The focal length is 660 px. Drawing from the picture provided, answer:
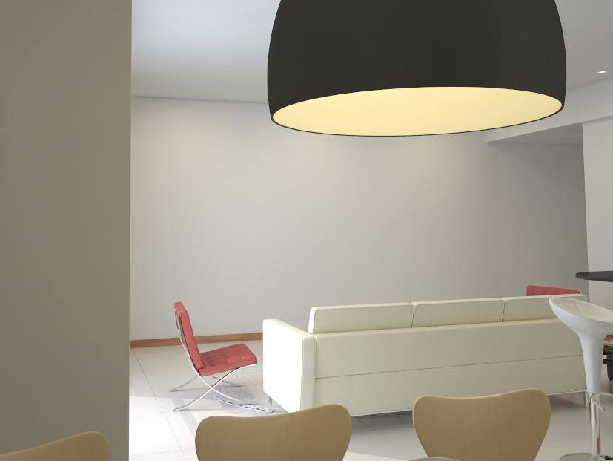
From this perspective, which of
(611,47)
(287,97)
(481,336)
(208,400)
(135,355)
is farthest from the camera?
(135,355)

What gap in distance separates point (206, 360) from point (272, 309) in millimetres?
3116

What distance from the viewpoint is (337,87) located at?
110cm

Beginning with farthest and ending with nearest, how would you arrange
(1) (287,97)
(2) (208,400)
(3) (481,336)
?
1. (2) (208,400)
2. (3) (481,336)
3. (1) (287,97)

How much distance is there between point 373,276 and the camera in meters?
9.44

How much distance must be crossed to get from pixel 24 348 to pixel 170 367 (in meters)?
4.73

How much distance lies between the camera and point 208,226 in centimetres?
863

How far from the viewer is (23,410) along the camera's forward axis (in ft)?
8.27

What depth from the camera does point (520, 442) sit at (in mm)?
2375

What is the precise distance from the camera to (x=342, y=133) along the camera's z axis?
1.60m

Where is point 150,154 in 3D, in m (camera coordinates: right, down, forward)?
(-2.02, -0.97, 8.37)

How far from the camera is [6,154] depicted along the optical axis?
2490mm

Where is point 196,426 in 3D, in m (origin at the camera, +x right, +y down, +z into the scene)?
(-0.83, 1.47, 5.03)

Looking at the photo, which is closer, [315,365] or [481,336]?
[315,365]

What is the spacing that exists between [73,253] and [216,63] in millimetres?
4510

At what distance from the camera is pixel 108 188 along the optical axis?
103 inches

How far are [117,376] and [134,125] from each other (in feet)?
20.2

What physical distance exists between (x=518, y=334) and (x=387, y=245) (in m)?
4.45

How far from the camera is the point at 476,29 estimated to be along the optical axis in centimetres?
105

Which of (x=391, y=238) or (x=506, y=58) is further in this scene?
(x=391, y=238)

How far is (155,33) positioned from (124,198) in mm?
3443

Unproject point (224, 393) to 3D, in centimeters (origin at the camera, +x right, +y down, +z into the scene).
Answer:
(-74, 145, 597)

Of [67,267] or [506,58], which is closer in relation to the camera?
[506,58]
